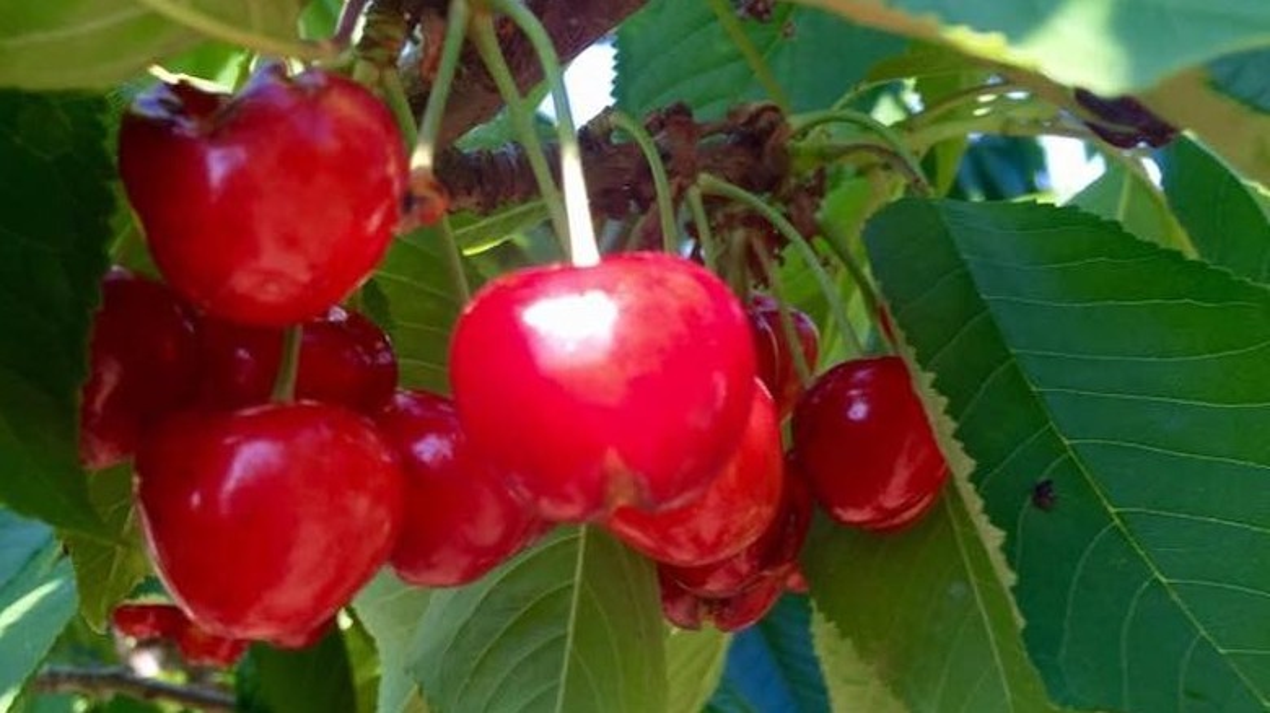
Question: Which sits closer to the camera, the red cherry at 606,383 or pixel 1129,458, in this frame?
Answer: red cherry at 606,383

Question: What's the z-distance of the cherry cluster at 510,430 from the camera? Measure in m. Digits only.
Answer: 0.236

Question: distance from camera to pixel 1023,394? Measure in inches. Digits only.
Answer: 12.0

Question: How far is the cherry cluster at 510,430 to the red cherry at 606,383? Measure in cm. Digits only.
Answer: 0.9

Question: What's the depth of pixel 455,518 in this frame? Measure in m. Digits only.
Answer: 0.272

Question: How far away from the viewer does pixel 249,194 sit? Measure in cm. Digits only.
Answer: 23.8

